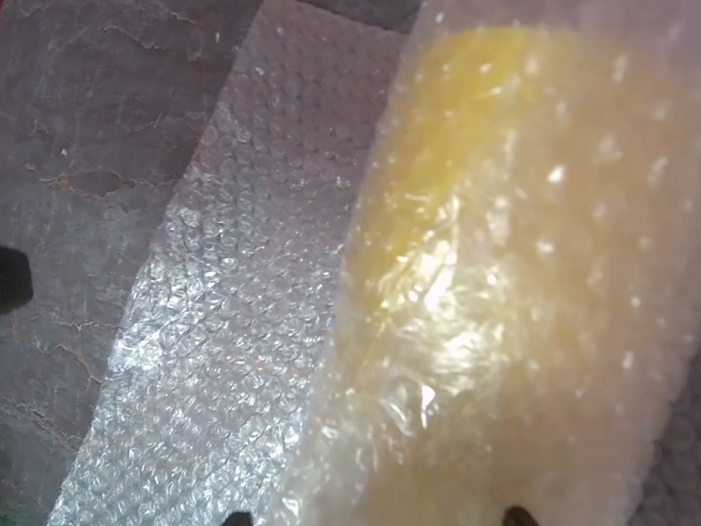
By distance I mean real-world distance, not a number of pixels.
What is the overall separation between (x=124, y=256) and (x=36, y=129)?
0.476 ft

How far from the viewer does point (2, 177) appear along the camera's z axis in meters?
0.340

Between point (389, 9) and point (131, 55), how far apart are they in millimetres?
180

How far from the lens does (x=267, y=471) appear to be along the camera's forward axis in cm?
19.2

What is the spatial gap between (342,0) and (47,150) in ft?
0.770

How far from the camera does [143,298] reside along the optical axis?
0.247 meters

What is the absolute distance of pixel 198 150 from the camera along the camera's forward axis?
0.817ft

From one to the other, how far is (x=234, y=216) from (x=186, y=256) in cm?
3.6

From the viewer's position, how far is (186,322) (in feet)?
0.751

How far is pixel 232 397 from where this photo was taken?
207 millimetres

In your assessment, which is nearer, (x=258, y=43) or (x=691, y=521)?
(x=691, y=521)

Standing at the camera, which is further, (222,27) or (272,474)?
(222,27)

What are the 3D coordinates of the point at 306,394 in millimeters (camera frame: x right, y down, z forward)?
(-19, 55, 189)

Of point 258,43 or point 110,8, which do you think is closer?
point 258,43

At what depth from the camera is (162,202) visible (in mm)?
255

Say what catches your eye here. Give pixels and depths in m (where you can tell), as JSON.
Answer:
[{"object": "flat sheet", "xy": [214, 317], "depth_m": 0.221}, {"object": "yellow tube", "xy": [528, 217]}]

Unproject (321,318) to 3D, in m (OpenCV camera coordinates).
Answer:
(-0.012, 0.023, 0.192)

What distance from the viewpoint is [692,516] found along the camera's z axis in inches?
4.86
